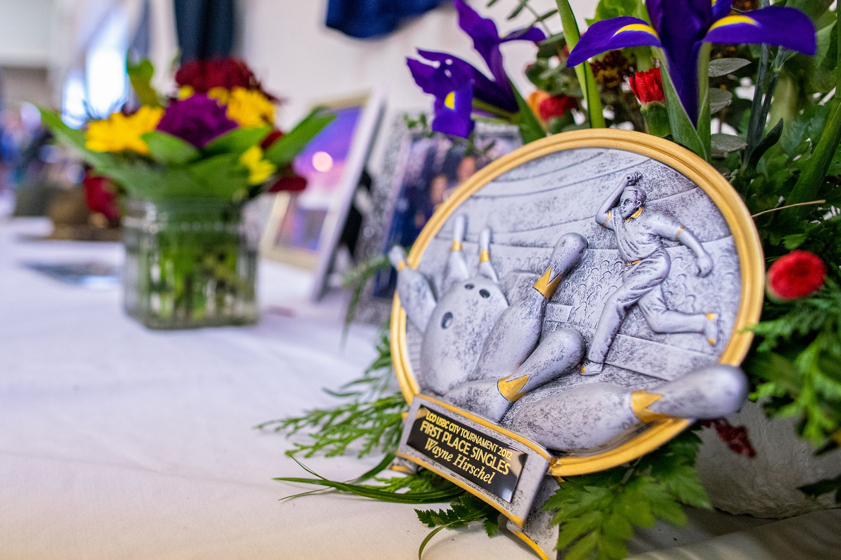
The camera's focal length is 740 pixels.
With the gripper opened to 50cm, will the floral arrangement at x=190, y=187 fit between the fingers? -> yes
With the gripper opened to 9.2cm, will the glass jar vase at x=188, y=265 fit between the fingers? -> no
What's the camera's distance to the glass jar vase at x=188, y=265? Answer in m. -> about 0.623m
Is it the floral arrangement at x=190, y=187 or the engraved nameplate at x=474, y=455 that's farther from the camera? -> the floral arrangement
